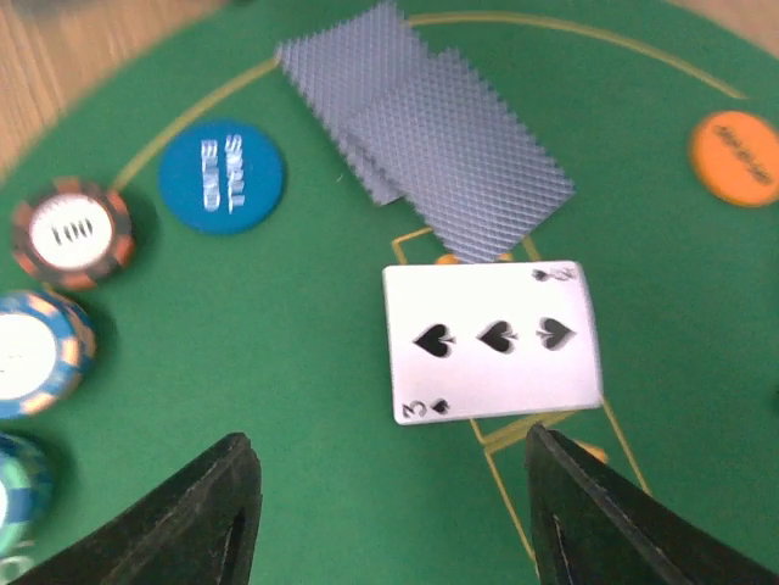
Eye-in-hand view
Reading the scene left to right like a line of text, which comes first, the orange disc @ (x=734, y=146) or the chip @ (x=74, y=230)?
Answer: the chip
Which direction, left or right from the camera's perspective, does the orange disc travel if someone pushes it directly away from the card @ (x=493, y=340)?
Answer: right
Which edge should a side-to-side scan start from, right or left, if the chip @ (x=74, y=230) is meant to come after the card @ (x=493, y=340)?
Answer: right
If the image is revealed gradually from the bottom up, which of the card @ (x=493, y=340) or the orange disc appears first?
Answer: the card
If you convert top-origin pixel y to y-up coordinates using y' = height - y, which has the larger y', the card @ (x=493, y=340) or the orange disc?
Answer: the orange disc
